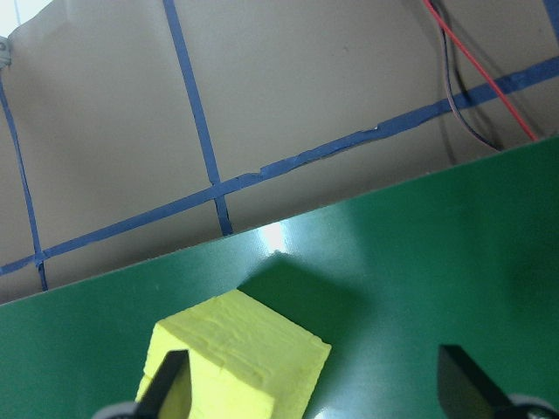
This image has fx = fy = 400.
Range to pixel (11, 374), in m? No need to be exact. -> approx. 0.34 meters
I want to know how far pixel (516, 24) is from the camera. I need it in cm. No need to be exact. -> approx. 22 centimeters
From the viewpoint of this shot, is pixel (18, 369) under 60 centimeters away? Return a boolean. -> true
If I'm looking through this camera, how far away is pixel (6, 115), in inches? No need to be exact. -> approx. 18 inches
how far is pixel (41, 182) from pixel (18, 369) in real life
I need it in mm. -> approx. 186 millimeters
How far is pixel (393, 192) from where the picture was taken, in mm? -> approx. 186 millimeters
